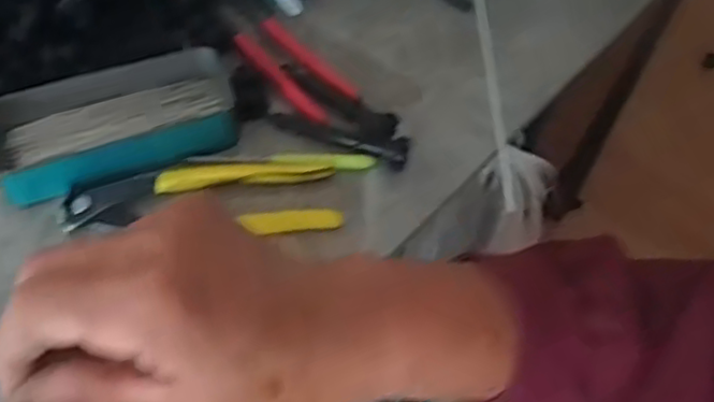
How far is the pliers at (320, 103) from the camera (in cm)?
47.3
